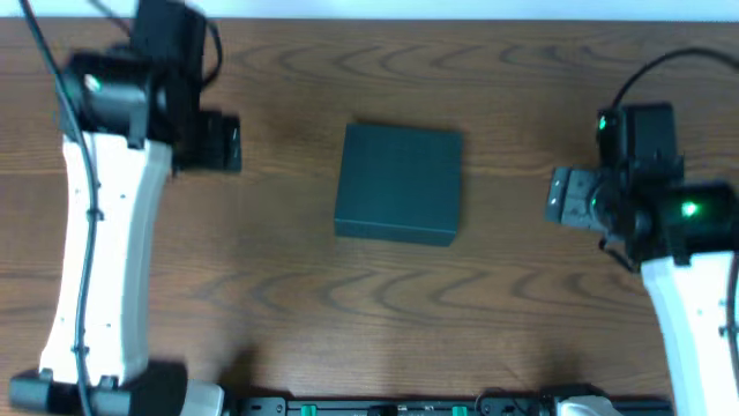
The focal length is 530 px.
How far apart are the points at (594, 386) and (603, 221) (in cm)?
29.0
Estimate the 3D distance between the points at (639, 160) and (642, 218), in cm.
7.1
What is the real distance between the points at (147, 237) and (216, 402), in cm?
32.7
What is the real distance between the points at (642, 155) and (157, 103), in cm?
41.1
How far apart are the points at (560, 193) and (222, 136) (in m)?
0.395
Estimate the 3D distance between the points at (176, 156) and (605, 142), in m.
0.419
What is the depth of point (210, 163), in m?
0.569
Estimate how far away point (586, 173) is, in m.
0.599
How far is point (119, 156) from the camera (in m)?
0.383
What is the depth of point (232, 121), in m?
0.603
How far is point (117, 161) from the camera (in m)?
0.383
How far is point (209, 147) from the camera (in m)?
0.570
